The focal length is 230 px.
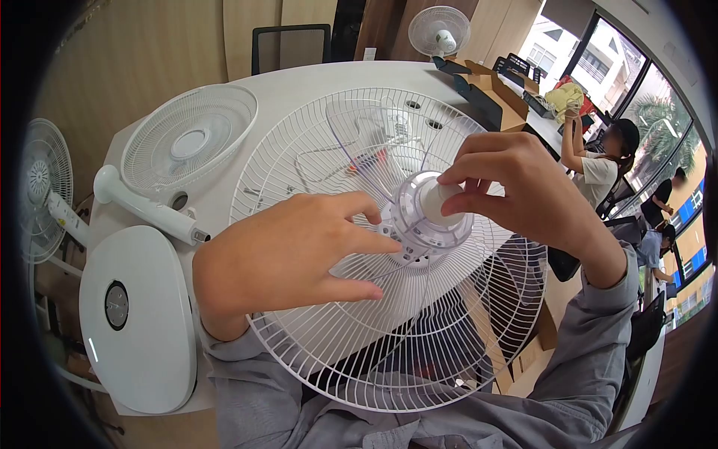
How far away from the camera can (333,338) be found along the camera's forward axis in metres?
0.26

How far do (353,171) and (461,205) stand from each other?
17.7 cm

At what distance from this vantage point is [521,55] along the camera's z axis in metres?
6.85

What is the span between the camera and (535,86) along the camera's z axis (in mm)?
1188

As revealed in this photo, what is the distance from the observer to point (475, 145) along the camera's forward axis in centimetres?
17.0

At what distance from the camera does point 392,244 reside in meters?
0.20

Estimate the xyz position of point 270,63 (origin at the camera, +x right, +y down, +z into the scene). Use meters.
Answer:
(-0.703, -1.024, 1.279)

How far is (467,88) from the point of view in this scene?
0.71 metres

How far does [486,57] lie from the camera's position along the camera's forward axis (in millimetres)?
2086

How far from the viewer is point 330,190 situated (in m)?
0.30

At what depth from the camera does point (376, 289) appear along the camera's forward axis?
0.18 metres

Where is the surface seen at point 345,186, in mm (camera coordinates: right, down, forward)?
(-32, -29, 300)

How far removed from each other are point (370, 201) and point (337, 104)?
27.6 centimetres

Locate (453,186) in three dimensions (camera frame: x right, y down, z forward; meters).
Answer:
(0.079, -0.021, 0.208)
